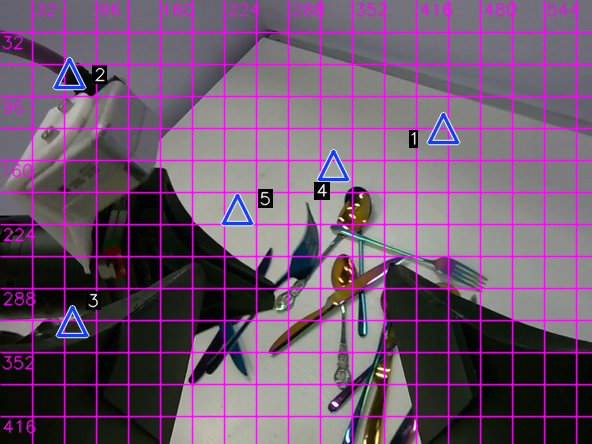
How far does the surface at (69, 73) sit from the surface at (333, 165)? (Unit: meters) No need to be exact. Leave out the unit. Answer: 0.48
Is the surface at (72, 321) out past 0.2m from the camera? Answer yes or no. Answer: no
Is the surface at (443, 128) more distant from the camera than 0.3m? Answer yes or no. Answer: yes
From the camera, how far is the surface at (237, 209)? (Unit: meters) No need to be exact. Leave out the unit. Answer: 0.61
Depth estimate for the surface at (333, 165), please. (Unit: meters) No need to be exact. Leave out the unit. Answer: 0.59
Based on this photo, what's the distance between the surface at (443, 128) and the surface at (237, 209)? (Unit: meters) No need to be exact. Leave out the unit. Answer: 0.35
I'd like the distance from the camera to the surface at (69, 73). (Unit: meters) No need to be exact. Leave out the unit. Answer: 0.14
